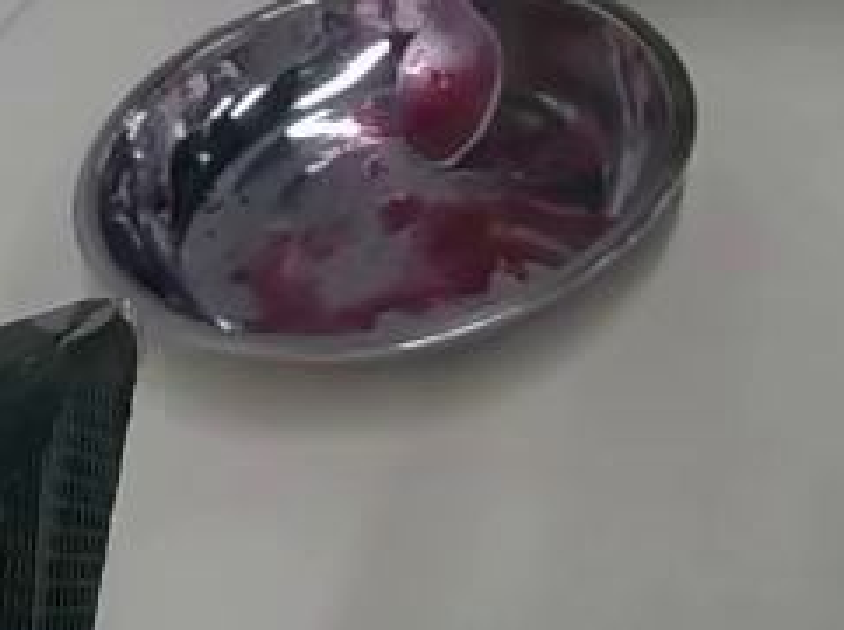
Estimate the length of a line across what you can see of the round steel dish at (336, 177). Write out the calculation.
Actual size ≈ 13.7 cm
Edge pixels: (82, 241), (691, 89)
Size in pixels = √((691 - 82)² + (241 - 89)²) = 628 px
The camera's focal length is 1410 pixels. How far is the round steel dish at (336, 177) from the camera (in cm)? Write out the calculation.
Depth = focal length · actual size / size in pixels = 1410 · 13.7 / 628 = 30.8 cm
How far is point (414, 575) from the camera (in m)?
0.254
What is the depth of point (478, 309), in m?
0.276
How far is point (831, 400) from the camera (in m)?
0.270
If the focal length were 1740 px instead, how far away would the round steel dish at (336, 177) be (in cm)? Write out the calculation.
Depth = focal length · actual size / size in pixels = 1740 · 13.7 / 628 = 38.0 cm
